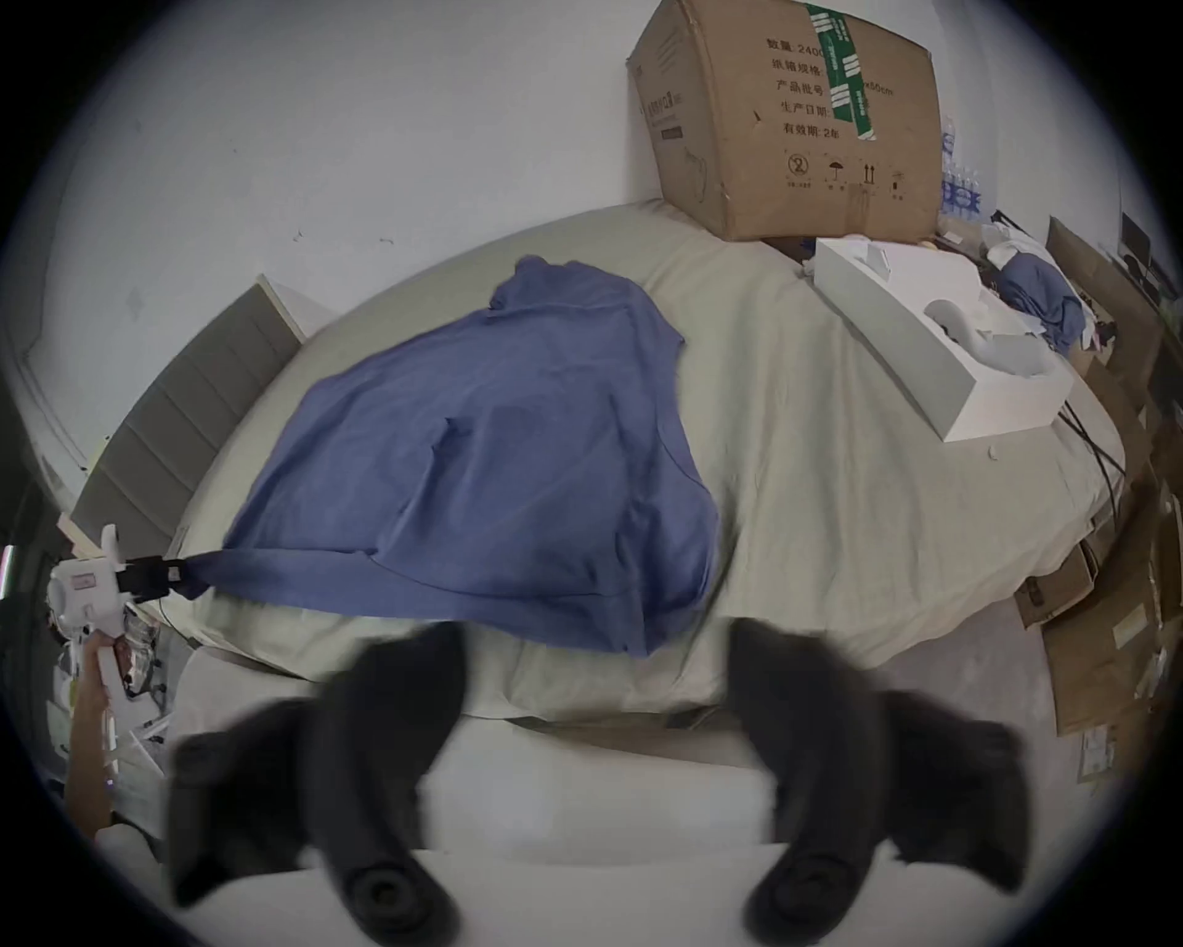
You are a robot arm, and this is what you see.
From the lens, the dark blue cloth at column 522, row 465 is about 10.3 inches away.
